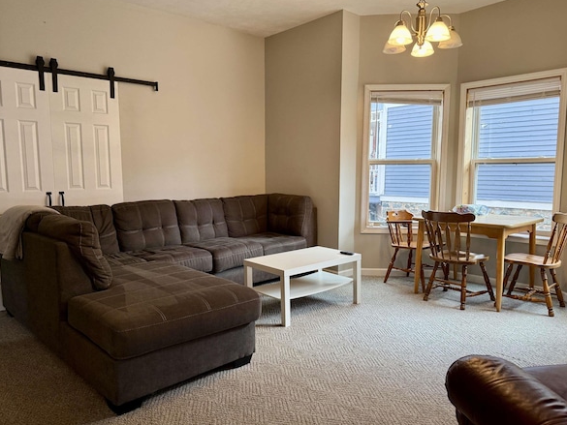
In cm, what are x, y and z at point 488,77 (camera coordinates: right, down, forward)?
(208, -136, 432)

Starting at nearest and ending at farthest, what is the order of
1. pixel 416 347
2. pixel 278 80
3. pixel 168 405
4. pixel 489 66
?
pixel 168 405
pixel 416 347
pixel 489 66
pixel 278 80

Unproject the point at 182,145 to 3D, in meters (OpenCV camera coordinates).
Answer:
(-1.09, -0.72, 4.62)

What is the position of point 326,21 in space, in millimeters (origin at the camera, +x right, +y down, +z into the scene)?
(456, -2038, 4576)

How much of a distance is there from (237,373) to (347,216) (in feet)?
8.52

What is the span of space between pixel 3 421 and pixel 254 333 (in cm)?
130

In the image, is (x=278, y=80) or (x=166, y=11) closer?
(x=166, y=11)

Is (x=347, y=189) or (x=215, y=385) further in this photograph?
(x=347, y=189)

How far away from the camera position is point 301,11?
4.42 m

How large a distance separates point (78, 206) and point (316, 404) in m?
2.69

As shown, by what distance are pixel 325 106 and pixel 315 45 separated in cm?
69

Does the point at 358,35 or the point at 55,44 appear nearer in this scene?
the point at 55,44

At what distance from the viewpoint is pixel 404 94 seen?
15.1ft

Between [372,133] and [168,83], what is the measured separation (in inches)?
88.8

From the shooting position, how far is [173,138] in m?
4.54

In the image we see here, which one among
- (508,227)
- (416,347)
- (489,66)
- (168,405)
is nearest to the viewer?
(168,405)

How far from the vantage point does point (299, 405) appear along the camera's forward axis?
84.0 inches

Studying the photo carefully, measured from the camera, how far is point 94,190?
3958mm

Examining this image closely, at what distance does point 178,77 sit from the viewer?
4.54 meters

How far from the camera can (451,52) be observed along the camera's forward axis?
455 cm

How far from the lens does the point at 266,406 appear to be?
2.12 m

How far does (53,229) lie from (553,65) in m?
4.31

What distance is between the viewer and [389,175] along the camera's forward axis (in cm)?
481
